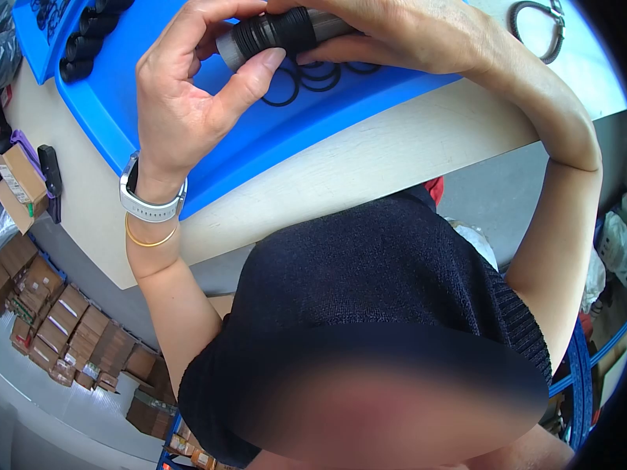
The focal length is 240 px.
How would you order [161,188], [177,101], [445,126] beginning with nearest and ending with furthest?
[177,101]
[161,188]
[445,126]

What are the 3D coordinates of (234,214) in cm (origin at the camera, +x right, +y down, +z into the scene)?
(-9.5, -2.5, 27.9)

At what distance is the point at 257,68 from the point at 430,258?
0.574ft

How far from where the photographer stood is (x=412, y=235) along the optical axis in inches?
7.49

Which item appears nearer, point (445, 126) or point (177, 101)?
point (177, 101)

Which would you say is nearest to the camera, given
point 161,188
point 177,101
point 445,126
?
point 177,101

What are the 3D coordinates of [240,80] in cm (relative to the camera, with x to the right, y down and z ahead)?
(-3.6, -8.2, 10.4)

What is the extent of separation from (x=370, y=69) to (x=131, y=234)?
282 millimetres

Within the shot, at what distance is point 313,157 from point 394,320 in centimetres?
16.1

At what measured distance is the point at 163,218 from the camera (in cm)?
18.2

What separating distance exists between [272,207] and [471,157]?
225 millimetres

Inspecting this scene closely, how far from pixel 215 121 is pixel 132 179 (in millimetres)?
111

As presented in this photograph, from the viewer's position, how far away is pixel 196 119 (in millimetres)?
112

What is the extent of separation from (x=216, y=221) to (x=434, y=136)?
26.5 cm

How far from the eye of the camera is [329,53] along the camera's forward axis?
0.12 meters

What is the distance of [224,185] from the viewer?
209 mm

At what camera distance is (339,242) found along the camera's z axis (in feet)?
0.72

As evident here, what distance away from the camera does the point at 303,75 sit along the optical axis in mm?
167

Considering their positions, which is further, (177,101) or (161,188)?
(161,188)

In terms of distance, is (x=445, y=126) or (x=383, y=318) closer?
(x=383, y=318)

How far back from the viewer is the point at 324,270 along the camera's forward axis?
0.20 metres

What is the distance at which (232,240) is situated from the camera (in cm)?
30.8

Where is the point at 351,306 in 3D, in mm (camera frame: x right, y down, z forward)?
(29, 52, 171)
